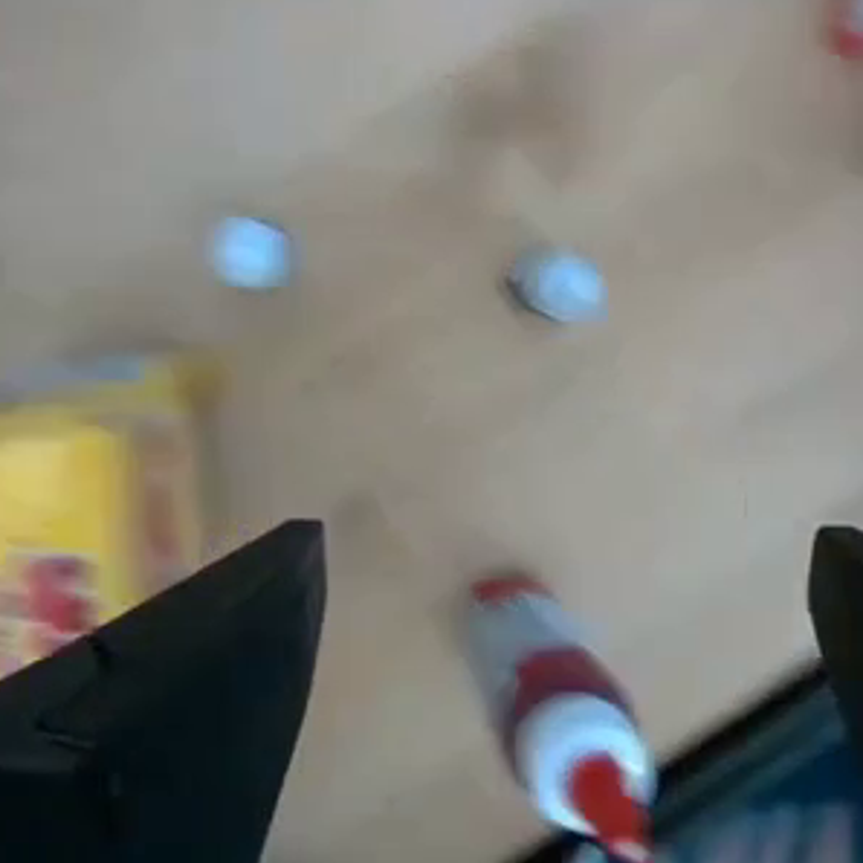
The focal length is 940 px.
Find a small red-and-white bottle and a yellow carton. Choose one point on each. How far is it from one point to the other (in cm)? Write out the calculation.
Small red-and-white bottle: pixel (557, 713), depth: about 21.6 cm
Yellow carton: pixel (21, 551), depth: about 16.4 cm
Offset across the image: about 10.8 cm
Depth offset = 21.6 - 16.4 = 5.2 cm
Straight-line distance = sqrt(offset across the image^2 + depth offset^2) = sqrt(10.8^2 + 5.2^2) = 12.0 cm
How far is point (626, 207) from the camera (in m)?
0.293
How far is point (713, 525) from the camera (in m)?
0.318
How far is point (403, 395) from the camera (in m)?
0.289
